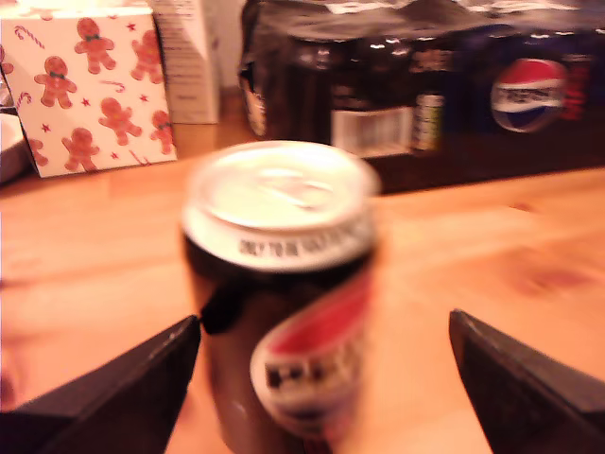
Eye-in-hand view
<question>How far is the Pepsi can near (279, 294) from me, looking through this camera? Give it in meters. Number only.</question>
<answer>0.111</answer>
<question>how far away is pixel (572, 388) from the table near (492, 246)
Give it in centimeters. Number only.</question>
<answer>22.5</answer>
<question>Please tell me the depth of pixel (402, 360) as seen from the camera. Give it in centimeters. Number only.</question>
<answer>21.4</answer>
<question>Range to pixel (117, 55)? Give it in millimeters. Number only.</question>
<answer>336</answer>
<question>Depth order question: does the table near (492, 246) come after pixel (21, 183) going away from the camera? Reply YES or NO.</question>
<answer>NO</answer>
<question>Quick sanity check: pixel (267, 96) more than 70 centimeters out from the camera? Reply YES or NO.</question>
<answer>NO</answer>
